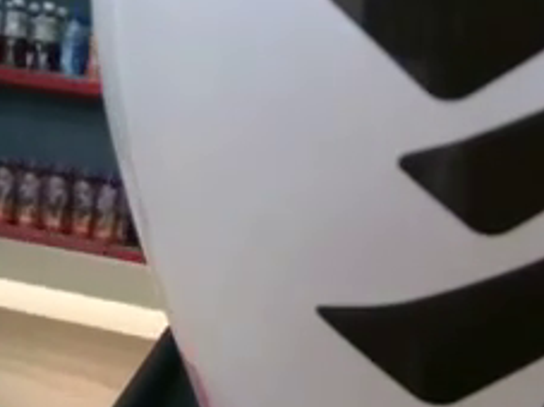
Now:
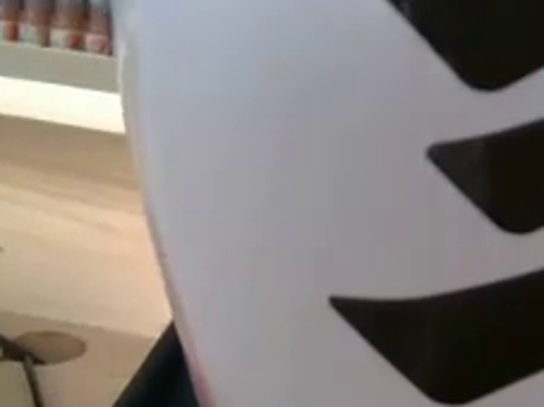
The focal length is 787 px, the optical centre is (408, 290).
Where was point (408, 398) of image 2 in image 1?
moved
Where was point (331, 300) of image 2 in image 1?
moved
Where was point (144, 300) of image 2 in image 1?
out of view
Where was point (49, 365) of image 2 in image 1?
out of view
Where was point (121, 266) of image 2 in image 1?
out of view
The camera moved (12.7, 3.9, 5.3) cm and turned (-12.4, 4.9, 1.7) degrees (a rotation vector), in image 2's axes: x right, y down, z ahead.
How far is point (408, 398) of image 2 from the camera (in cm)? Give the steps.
Same point in image 1: it moved, so can't triangulate
Depth ≈ 6.1 cm
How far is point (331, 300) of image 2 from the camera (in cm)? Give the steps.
Same point in image 1: it moved, so can't triangulate
Depth ≈ 5.8 cm
